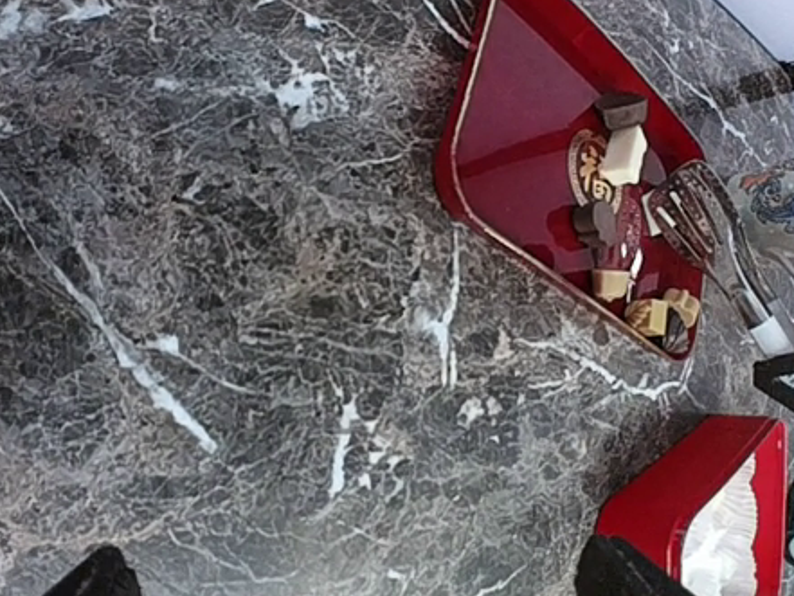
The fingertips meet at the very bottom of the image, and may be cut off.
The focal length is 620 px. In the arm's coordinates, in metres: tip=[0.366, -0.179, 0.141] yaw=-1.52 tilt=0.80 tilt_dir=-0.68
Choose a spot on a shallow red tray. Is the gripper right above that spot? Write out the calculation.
Shallow red tray: pixel (521, 128)
Where the gripper would land: (150, 459)
Gap right in the image ≈ 0.187 m
Gap up in the image ≈ 0.149 m
Image right, in the arm's axes = (cos(yaw), sin(yaw)) = (cos(-1.52), sin(-1.52)) = (0.051, -0.999)
Image up, in the arm's axes = (-sin(yaw), cos(yaw)) = (0.999, 0.051)
Move = gap right × image right + gap up × image up = 0.187 × (0.051, -0.999) + 0.149 × (0.999, 0.051) = (0.158, -0.179) m
Target = tip + move = (0.366, -0.179) + (0.158, -0.179) = (0.524, -0.358) m
Distance to move = √(0.158² + (-0.179)²) = 0.239 m
Lined up (within 0.02 m)? 0.239 ≥ 0.02, so no
